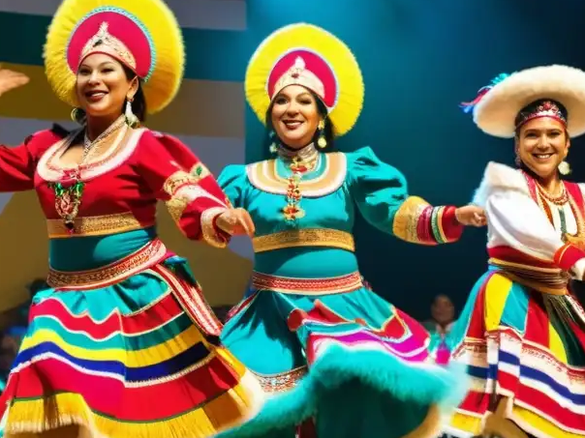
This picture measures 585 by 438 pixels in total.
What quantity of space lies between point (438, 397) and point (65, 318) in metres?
1.22

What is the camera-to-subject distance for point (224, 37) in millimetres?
8423

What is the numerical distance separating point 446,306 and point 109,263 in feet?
15.7

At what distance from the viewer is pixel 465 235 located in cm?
925

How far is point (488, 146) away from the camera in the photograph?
9166mm

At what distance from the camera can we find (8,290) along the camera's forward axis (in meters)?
8.09

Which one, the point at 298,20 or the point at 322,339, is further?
the point at 298,20

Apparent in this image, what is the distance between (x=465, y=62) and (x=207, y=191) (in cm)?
530

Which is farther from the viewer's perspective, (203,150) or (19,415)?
(203,150)

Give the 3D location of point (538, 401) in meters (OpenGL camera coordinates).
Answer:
(0.81, -0.60, -4.81)

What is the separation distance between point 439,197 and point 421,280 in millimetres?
532

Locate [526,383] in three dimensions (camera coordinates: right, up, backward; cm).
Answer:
(77, -54, -483)

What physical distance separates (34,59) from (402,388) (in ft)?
14.6

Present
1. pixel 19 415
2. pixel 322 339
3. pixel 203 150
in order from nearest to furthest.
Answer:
1. pixel 19 415
2. pixel 322 339
3. pixel 203 150

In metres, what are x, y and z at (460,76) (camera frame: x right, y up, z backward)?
(1.03, 0.87, -8.96)

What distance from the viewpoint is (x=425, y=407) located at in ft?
14.3

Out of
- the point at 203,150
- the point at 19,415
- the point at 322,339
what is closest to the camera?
the point at 19,415

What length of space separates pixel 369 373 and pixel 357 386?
108 mm

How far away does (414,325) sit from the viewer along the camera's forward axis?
15.3 feet

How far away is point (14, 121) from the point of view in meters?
8.11

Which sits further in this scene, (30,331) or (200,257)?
(200,257)

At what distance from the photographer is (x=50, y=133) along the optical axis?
413 cm

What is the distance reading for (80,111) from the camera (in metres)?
4.14
